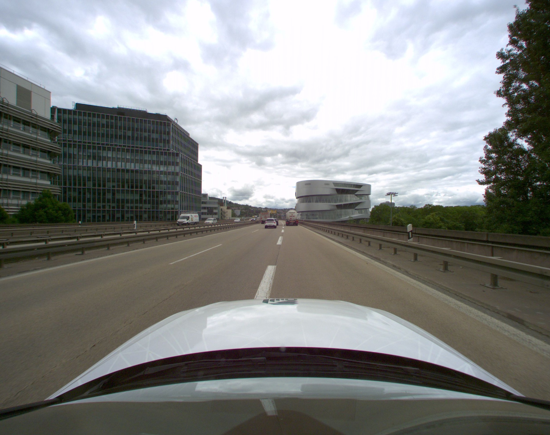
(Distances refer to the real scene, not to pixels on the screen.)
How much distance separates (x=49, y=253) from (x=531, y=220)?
927 inches

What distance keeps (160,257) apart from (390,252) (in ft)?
31.5

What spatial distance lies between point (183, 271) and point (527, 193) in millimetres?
19411

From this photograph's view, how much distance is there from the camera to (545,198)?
11.8 meters

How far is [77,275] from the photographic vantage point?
6201 mm

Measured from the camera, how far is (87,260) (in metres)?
8.62

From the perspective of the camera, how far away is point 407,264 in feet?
21.2

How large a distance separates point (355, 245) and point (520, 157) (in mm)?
12053

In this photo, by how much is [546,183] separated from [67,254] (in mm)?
24165

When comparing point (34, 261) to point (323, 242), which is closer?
point (34, 261)

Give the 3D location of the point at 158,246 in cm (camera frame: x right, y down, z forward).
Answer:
(-703, 170, 1288)

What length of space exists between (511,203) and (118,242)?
22.2 metres

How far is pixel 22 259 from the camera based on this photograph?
785 cm

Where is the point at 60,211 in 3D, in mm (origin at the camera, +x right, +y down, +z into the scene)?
(-29275, -852, 29336)

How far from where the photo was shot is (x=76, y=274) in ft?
20.8

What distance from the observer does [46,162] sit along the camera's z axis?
143ft

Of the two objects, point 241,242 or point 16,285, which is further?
point 241,242

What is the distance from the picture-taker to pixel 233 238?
17473 mm

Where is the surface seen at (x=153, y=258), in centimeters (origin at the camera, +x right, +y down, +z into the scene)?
(-492, 164, 871)

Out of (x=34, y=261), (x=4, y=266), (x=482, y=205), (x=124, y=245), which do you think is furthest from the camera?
(x=482, y=205)

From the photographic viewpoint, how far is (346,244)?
11816 mm

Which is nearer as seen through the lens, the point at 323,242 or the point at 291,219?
the point at 323,242

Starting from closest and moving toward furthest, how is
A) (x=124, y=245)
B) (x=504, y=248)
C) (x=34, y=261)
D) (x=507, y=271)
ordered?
(x=507, y=271) < (x=504, y=248) < (x=34, y=261) < (x=124, y=245)
